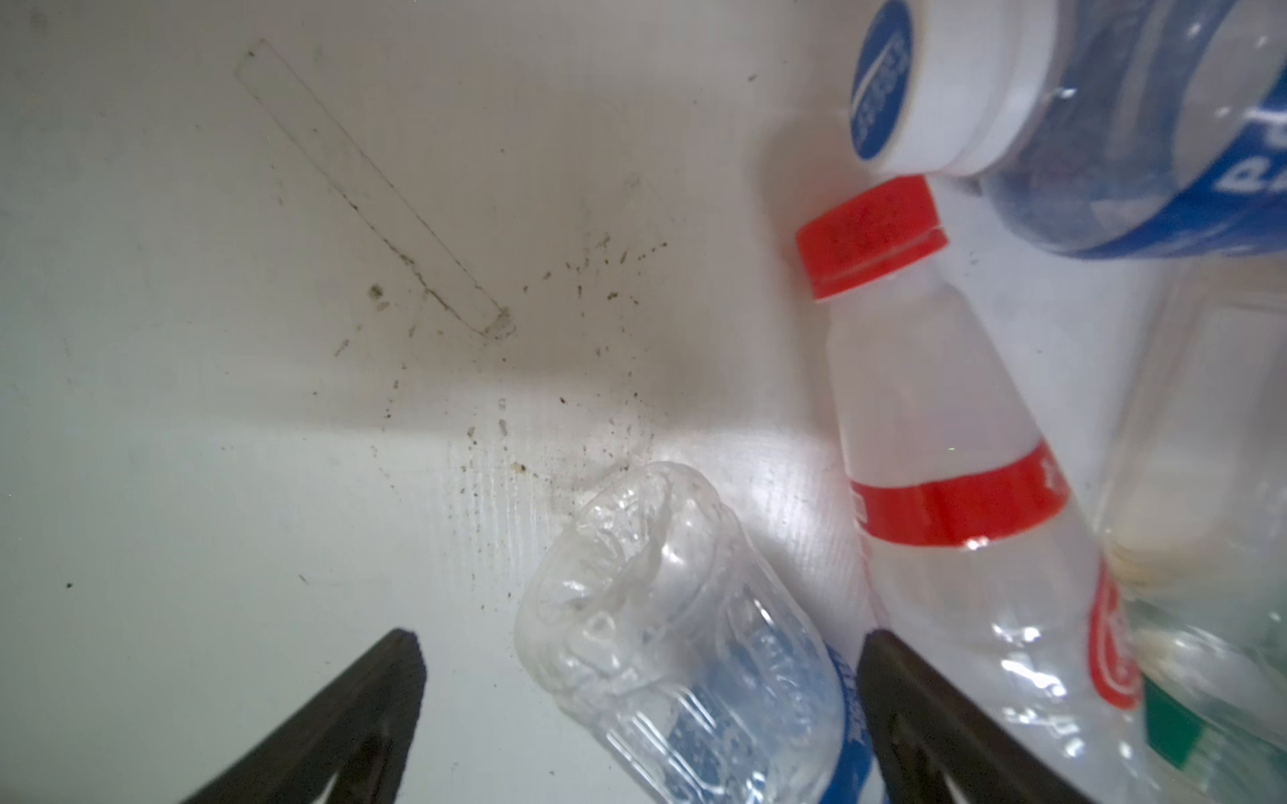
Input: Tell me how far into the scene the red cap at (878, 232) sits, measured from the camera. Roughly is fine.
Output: 9 centimetres.
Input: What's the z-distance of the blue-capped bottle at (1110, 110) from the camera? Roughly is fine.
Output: 7 centimetres.
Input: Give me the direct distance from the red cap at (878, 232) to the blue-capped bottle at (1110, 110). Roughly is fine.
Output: 4 centimetres.
